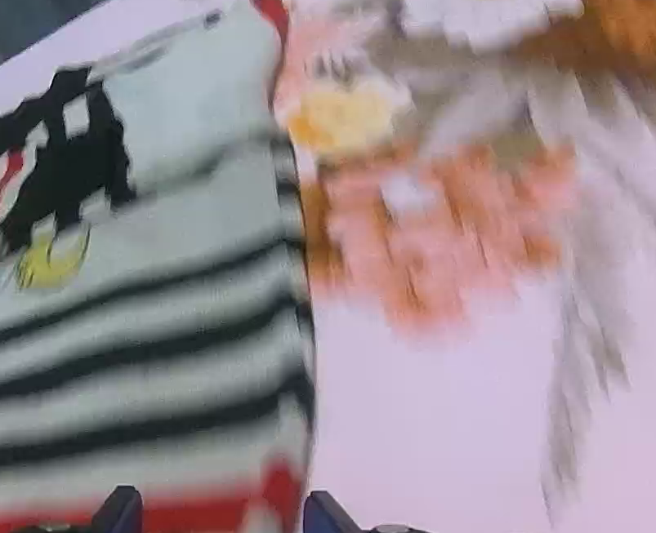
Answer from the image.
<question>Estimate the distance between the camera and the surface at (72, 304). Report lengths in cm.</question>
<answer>27.1cm.</answer>
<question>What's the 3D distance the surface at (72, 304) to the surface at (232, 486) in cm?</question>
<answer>14.0cm.</answer>
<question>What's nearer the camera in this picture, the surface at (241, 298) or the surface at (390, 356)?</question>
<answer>The surface at (390, 356).</answer>
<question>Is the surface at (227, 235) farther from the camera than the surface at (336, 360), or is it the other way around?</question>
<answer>The surface at (227, 235).</answer>
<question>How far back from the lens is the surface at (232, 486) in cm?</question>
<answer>18.0cm.</answer>
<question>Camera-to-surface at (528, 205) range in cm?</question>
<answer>22.7cm.</answer>
